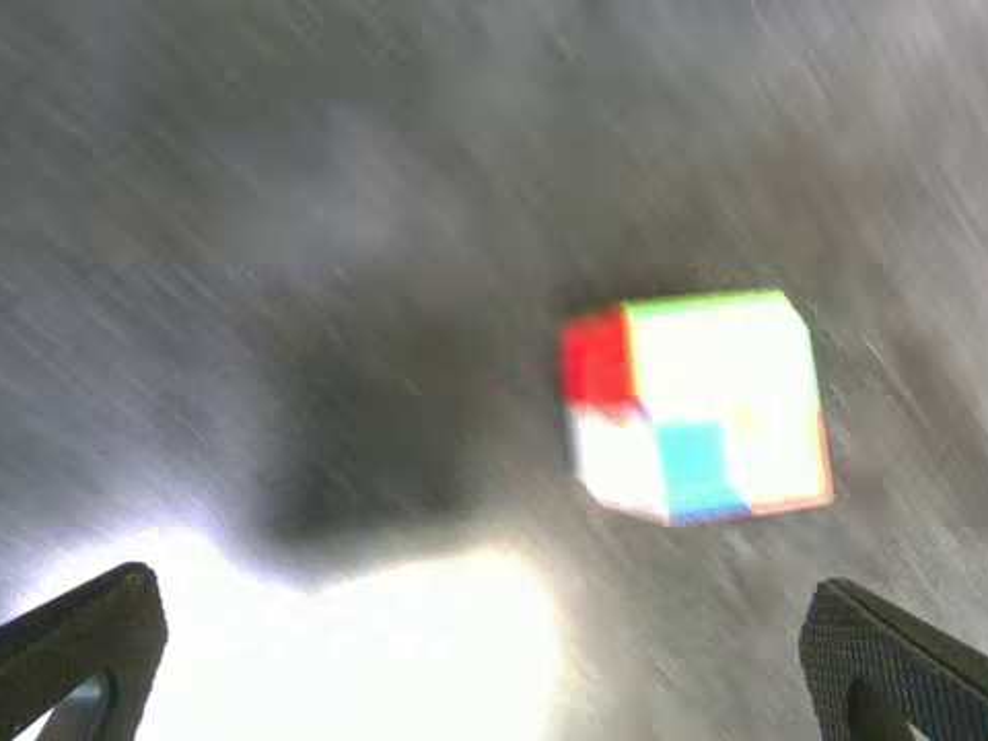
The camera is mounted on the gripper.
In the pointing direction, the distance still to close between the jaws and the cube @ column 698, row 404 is 3.2 in.
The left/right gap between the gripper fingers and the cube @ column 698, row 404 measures 2.2 in to the right.
